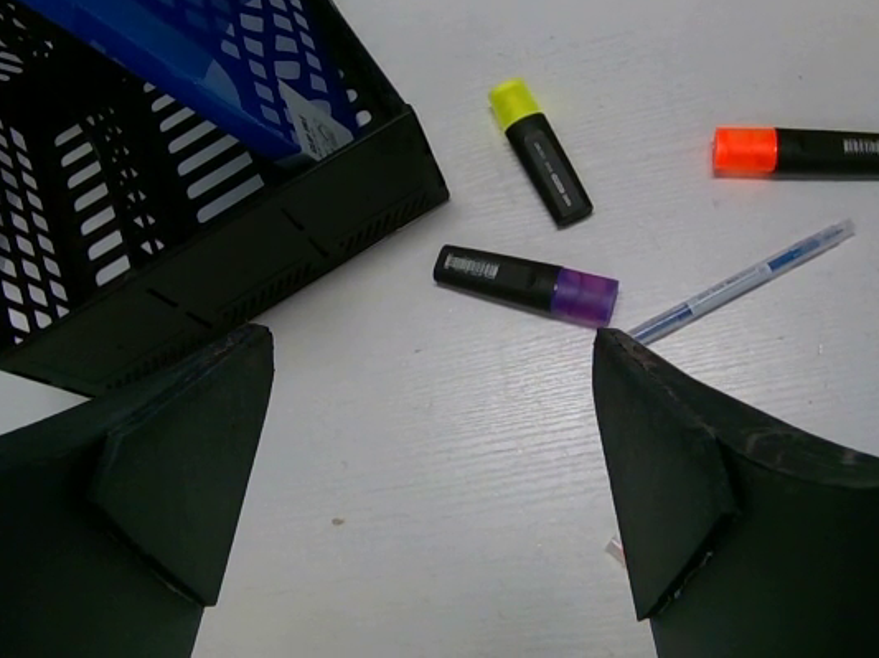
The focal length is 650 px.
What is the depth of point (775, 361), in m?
0.333
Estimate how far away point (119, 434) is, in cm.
8.4
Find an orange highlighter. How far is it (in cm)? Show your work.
Pixel: (746, 150)
Edge pixels: (816, 175), (817, 131)
Size in pixels = sqrt((817 - 816)**2 + (175 - 131)**2) = 44 px
Physical size ~ 2.5 cm
Distance from the camera = focal length * physical size / size in pixels = 650 * 2.5 / 44 = 36.9 cm
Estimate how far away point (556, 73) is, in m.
0.435
